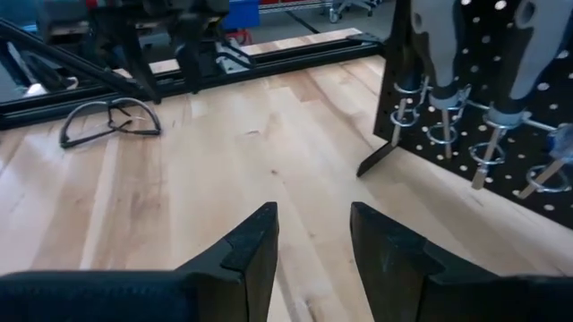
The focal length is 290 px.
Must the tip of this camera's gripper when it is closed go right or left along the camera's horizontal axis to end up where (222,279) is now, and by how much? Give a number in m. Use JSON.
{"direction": "left", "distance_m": 0.020}

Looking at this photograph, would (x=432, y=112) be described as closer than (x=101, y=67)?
Yes

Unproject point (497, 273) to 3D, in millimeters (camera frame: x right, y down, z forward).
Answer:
(186, 98, 252)

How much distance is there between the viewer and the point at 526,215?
0.297 m

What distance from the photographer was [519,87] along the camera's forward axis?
7.04 inches

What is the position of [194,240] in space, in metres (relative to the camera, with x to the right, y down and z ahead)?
(-0.095, 0.080, 0.296)

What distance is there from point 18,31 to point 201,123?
0.938 feet

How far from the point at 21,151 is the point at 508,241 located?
0.638 meters

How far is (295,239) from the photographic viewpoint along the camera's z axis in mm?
291

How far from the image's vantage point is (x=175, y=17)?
0.998 feet

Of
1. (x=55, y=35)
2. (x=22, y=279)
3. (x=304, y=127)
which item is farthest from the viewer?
(x=304, y=127)

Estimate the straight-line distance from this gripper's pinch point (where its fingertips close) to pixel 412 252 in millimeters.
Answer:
46

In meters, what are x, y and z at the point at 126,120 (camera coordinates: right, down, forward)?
(-0.267, -0.070, 0.474)

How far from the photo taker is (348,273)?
260 millimetres

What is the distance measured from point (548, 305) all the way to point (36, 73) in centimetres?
74.2

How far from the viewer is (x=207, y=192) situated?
0.345 metres

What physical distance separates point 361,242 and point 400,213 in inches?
9.34

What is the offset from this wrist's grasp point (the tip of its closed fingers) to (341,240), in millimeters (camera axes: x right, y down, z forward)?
(43, 59, 178)

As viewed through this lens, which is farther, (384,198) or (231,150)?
(231,150)

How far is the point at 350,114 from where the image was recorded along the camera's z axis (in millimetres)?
453

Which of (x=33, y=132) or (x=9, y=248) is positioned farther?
(x=33, y=132)

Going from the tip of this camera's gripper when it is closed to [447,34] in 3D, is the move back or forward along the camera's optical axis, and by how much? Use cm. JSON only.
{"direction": "forward", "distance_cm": 7.7}

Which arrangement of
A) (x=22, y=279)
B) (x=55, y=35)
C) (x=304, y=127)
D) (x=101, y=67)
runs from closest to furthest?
(x=22, y=279)
(x=55, y=35)
(x=304, y=127)
(x=101, y=67)

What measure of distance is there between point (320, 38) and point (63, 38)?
57.3 centimetres

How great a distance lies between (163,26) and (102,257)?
9.80 inches

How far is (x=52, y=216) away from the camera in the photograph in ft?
1.087

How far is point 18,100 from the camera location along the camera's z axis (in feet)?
1.678
